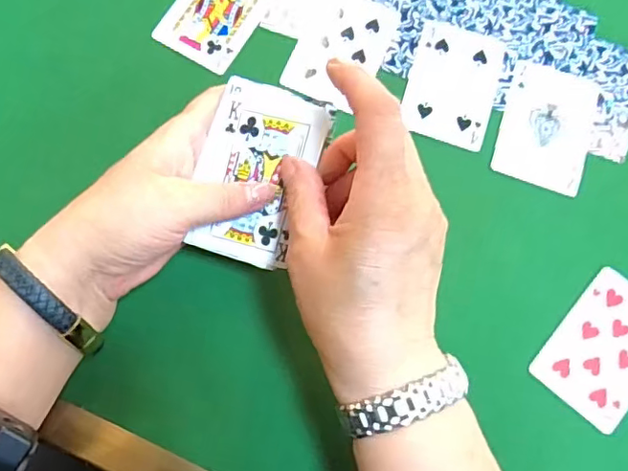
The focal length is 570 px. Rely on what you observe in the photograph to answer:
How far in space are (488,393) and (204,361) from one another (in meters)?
0.176

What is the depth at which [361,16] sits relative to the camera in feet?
1.380

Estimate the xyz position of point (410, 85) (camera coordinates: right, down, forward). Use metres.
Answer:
(0.060, -0.100, 0.412)

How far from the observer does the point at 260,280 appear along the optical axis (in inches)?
13.24

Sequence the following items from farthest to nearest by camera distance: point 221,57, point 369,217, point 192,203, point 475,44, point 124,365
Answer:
1. point 475,44
2. point 221,57
3. point 124,365
4. point 192,203
5. point 369,217

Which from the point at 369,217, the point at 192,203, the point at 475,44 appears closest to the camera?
the point at 369,217

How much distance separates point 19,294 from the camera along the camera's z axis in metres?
0.248

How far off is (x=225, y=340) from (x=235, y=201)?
0.278 ft

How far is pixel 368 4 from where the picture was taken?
0.427 m

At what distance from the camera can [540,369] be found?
0.369 metres

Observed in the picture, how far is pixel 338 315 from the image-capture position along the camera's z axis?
26.4 cm

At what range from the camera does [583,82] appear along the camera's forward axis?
1.434 ft

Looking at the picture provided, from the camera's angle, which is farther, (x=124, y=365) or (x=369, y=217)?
(x=124, y=365)

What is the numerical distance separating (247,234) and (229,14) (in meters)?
0.175

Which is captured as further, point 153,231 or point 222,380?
point 222,380

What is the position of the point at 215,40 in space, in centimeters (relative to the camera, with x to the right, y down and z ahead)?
(-7.0, -13.3, 39.6)

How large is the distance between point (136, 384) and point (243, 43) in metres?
0.240

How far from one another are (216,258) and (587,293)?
0.231 meters

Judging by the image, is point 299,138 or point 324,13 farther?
point 324,13

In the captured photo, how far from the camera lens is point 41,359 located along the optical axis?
26.1cm

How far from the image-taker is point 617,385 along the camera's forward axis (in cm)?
37.3

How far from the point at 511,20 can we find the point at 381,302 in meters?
0.275

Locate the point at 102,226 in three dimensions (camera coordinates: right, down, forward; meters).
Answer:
(-0.102, -0.005, 0.263)
